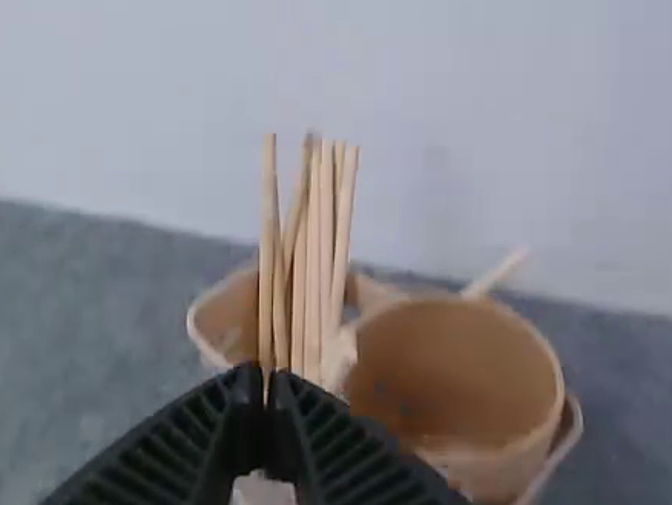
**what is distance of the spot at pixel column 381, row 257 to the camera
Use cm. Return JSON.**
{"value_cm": 55.0}

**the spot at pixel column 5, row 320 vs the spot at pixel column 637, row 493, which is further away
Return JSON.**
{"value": "spot at pixel column 5, row 320"}

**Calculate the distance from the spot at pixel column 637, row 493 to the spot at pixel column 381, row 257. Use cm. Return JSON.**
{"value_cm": 24.2}

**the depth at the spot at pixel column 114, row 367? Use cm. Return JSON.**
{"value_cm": 47.5}

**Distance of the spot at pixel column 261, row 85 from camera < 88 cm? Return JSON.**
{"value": true}

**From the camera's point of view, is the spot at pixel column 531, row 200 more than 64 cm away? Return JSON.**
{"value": false}

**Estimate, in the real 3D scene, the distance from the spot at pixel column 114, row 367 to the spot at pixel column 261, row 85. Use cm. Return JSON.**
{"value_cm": 21.9}

